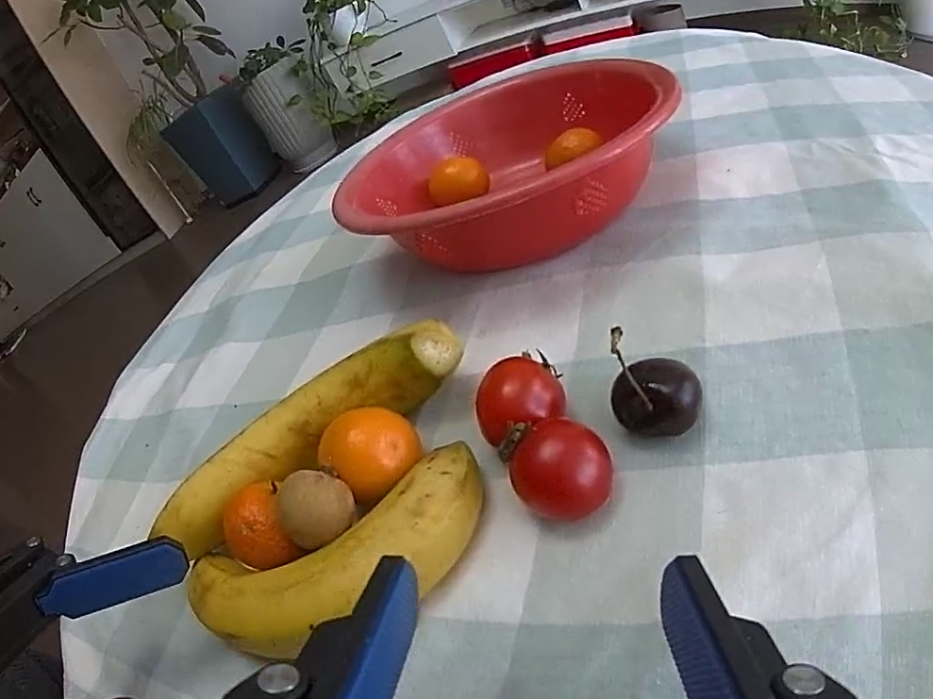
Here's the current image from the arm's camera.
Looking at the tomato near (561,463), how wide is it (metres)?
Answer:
Close to 0.031 m.
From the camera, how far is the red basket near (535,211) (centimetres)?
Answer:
Depth: 22.9 cm.
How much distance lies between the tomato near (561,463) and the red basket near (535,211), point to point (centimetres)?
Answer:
Somewhere around 11.6 cm.
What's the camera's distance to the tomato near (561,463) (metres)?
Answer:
I'd estimate 0.169 m.
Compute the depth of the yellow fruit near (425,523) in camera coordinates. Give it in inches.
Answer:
I'd say 6.8 in.
